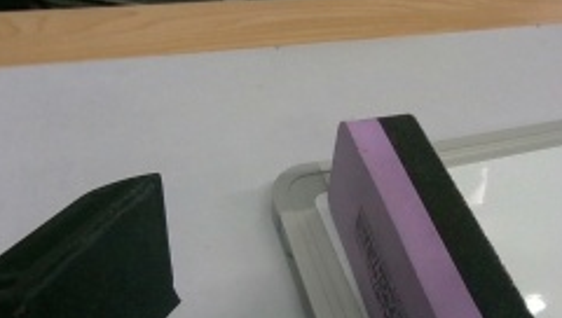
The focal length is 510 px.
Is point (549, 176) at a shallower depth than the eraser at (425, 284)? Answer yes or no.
no

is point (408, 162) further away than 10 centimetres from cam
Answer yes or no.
yes

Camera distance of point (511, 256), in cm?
Approximately 20.2 centimetres.

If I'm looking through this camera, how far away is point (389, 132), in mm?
About 179 millimetres from the camera.

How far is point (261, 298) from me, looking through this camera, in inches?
I'd say 7.8 inches.

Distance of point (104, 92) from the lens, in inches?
It's about 11.3 inches away.

